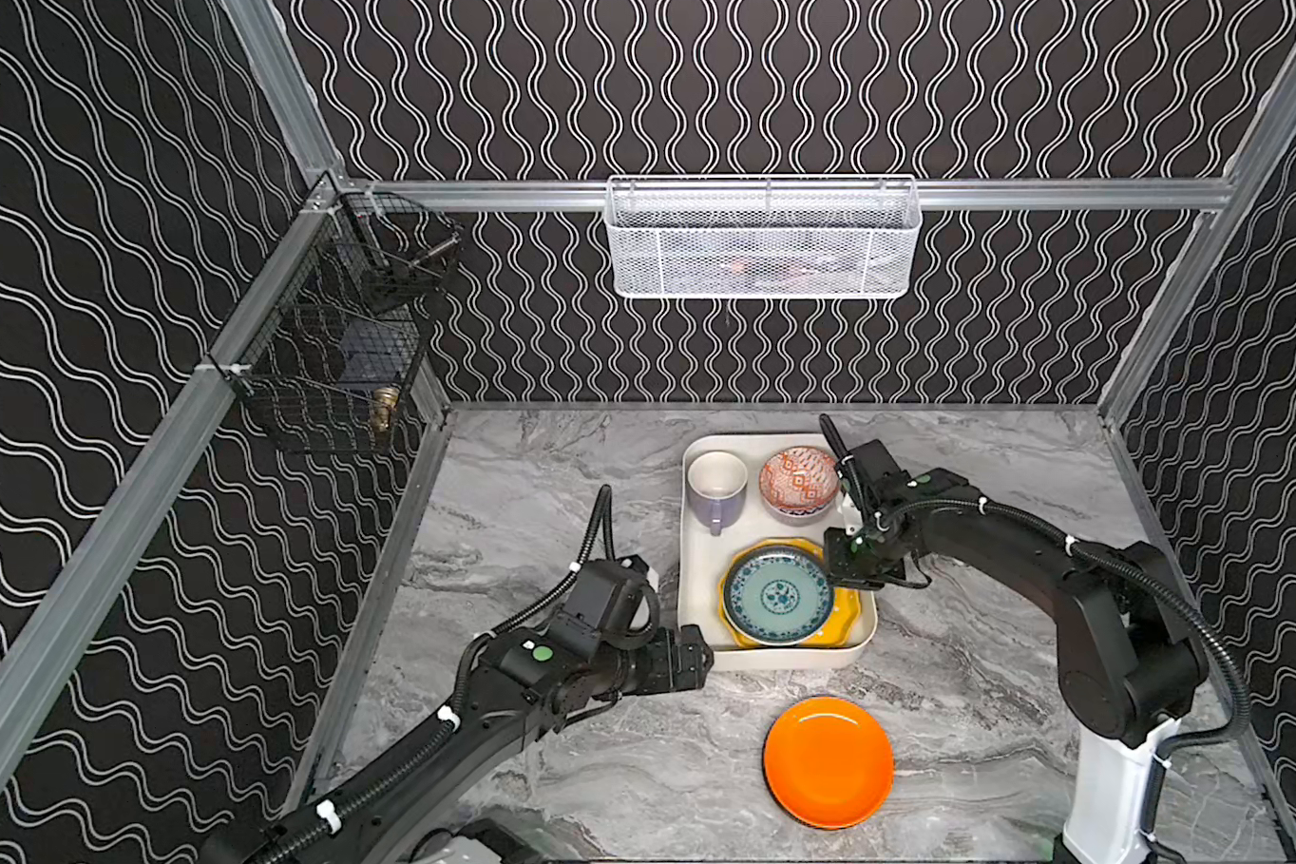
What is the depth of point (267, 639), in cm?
82.3
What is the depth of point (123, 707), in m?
0.63
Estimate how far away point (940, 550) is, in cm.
67.8
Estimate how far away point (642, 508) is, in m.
1.09
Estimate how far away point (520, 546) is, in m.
1.04
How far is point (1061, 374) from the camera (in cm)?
121.8
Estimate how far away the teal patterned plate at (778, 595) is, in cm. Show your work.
Edges: (725, 595), (832, 595)
Actual span ≈ 14.7 cm
Apparent span = 832 - 725 = 107 px
Focal length ≈ 710 px
Distance from the camera = focal length * actual span / apparent span = 710 * 14.7 / 107 = 97.5 cm
